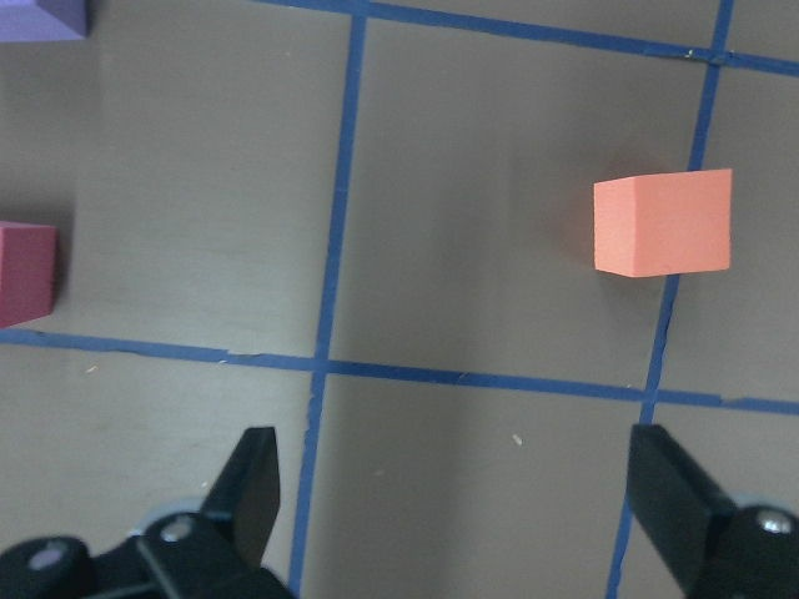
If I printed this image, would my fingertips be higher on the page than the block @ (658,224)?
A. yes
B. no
B
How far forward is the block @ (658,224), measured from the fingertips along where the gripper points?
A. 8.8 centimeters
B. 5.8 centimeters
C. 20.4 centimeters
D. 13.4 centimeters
C
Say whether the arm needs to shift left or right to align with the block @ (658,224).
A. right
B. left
A
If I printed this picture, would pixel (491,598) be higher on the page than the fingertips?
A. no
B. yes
A
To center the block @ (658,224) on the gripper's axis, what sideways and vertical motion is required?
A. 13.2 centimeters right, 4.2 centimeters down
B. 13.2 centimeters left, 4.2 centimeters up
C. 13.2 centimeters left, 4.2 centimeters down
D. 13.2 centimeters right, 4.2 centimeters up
D
